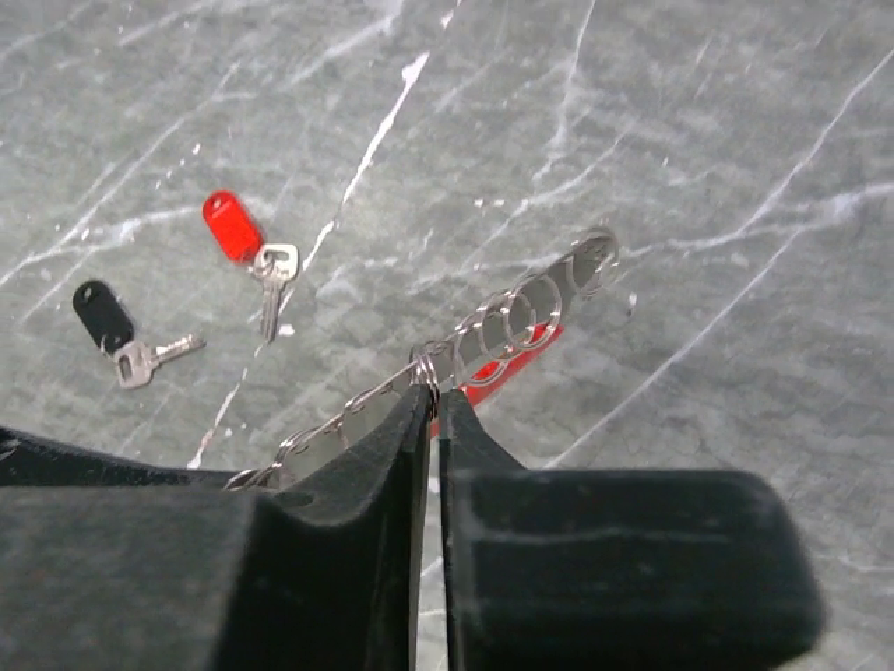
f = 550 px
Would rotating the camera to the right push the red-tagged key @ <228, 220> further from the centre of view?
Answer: Yes.
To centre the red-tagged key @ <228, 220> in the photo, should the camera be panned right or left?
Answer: Left.
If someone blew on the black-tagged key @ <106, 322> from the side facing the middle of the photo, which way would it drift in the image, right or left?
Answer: Left.
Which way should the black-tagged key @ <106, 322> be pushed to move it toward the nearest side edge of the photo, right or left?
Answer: Left.
